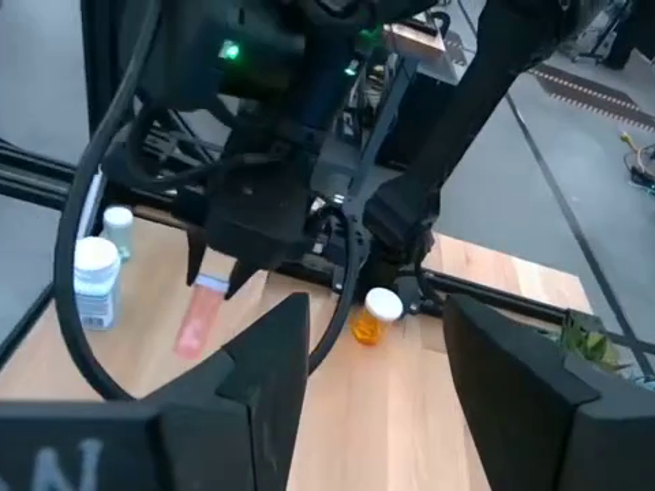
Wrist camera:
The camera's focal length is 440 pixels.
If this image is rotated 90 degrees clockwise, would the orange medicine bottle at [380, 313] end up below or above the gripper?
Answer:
Below
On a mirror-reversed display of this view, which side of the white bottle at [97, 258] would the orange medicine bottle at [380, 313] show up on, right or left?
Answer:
Left
